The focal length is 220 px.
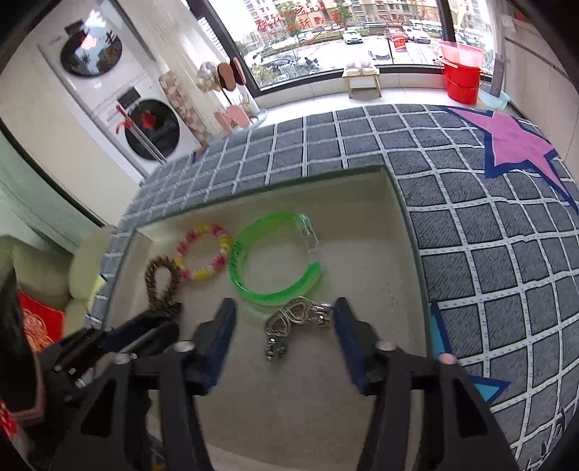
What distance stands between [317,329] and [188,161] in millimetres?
353

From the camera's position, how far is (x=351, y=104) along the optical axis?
4.193 feet

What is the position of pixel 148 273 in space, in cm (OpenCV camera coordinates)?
(-12.8, 2.5, 18.3)

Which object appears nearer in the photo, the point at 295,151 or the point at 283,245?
the point at 283,245

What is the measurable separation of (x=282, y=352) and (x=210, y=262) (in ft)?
0.345

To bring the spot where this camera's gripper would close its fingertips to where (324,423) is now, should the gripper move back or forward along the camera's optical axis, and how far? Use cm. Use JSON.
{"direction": "back", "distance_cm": 2.9}

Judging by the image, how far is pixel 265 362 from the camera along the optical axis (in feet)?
0.438

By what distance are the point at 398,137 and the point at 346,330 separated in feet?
0.708

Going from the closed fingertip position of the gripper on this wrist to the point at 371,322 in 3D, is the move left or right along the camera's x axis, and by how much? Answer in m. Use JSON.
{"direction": "right", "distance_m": 0.053}

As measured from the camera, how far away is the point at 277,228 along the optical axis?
0.179 m

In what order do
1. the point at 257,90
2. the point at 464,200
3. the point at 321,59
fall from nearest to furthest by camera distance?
the point at 464,200 < the point at 321,59 < the point at 257,90

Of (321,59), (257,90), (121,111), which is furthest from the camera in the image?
(257,90)

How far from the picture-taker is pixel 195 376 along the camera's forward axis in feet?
0.217

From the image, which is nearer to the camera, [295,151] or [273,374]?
[273,374]

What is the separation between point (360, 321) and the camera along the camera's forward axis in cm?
9.0

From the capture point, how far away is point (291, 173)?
22.5cm

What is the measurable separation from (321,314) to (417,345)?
63 mm

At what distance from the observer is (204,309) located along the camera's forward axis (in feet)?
0.565

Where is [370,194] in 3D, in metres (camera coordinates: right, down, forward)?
(0.065, -0.040, 0.156)

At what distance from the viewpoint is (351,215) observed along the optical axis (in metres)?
0.166

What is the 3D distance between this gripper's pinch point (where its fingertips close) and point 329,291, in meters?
0.034

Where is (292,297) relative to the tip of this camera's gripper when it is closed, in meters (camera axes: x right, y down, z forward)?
(0.005, -0.003, 0.014)

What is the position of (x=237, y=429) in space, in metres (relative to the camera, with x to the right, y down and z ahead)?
(-0.032, 0.125, 0.113)

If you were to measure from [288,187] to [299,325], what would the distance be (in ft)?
0.336

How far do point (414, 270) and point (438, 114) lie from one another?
0.783ft

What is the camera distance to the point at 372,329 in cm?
8.5

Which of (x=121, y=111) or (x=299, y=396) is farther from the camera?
(x=121, y=111)
